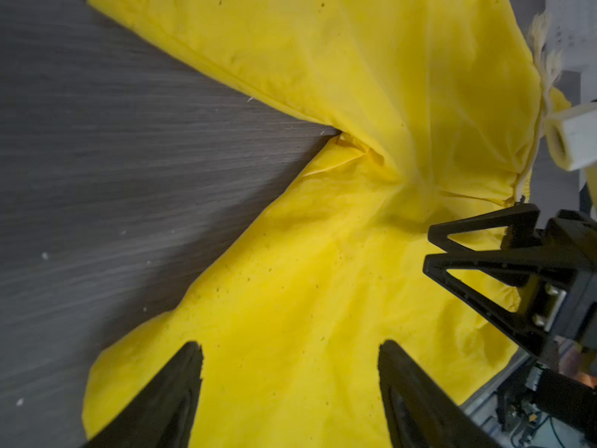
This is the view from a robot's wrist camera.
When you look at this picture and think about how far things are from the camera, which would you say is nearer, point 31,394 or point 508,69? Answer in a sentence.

Between point 31,394 and point 508,69, the one that comes first in depth is point 31,394.

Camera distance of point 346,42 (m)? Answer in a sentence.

Point 346,42 has a depth from the camera of 0.190 m.

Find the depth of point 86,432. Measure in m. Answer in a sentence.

In camera coordinates, point 86,432 has a depth of 0.134 m.

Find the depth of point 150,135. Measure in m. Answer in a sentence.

From the lens, point 150,135 is about 0.148 m away.

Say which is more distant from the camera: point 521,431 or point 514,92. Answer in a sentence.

Between point 521,431 and point 514,92, the object deeper in the scene is point 521,431.

